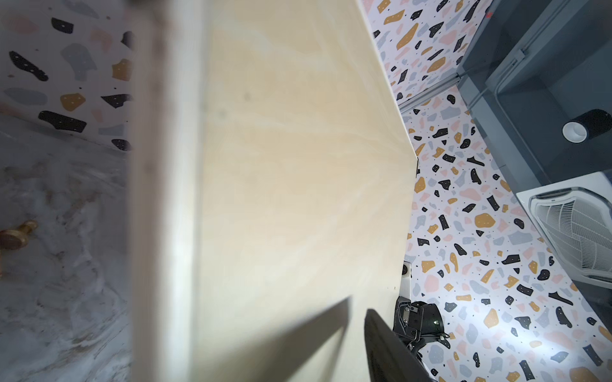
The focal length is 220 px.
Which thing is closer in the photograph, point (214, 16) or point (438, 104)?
point (214, 16)

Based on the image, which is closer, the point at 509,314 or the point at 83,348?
the point at 83,348

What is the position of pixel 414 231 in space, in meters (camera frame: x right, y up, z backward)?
(0.390, -0.138, -0.778)

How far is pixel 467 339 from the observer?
0.699 m

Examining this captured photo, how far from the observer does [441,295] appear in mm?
735

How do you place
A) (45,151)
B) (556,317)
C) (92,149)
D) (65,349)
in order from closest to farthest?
(65,349) → (45,151) → (92,149) → (556,317)

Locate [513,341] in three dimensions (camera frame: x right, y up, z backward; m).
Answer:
(0.640, -0.436, -0.660)

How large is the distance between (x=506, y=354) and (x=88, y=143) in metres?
1.191

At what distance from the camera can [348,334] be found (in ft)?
0.239

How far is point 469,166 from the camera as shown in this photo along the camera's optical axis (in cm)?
74.3

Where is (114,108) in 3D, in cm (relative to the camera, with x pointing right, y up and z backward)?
(-35.0, 14.1, -39.4)

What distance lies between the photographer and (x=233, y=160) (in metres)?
0.042

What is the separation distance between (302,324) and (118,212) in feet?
1.502

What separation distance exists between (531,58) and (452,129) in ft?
3.649

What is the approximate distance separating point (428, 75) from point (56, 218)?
92.6 cm

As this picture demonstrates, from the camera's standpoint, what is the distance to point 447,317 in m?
0.724

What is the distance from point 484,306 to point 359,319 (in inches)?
33.37

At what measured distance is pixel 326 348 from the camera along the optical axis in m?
0.089

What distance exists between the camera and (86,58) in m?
0.311

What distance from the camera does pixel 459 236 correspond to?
736mm

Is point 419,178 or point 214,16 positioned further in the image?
point 419,178

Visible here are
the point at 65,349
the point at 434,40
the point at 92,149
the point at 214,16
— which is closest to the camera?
the point at 214,16

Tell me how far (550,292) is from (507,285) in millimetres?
102
